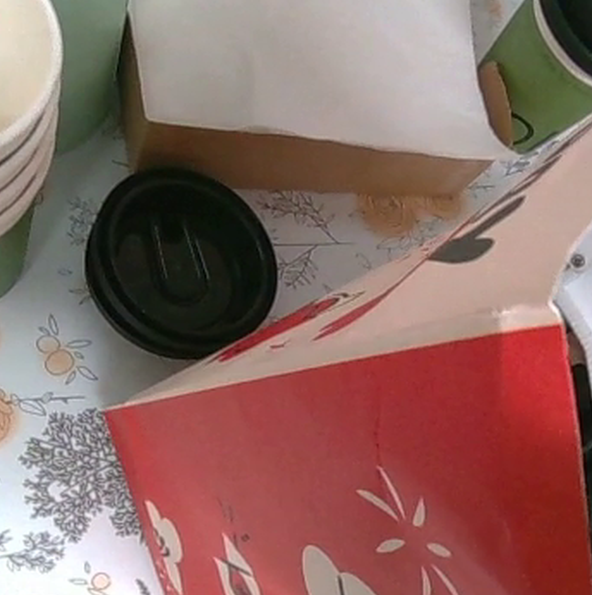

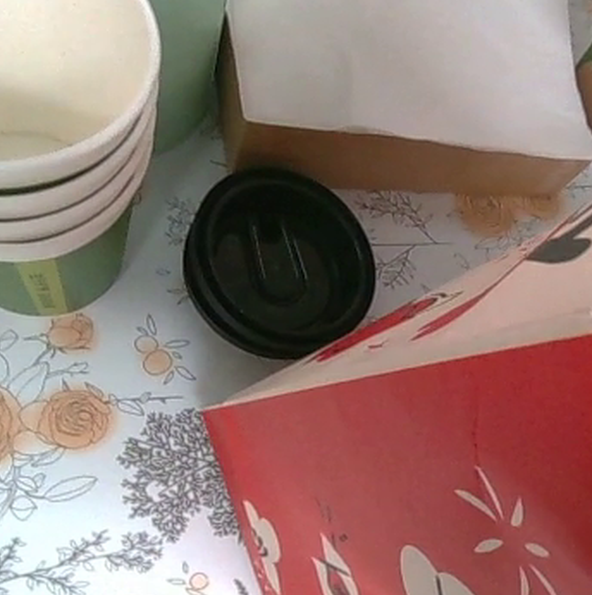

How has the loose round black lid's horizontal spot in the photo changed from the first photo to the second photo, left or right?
right
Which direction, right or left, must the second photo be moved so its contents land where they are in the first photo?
left
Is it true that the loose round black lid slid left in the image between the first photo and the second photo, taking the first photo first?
no
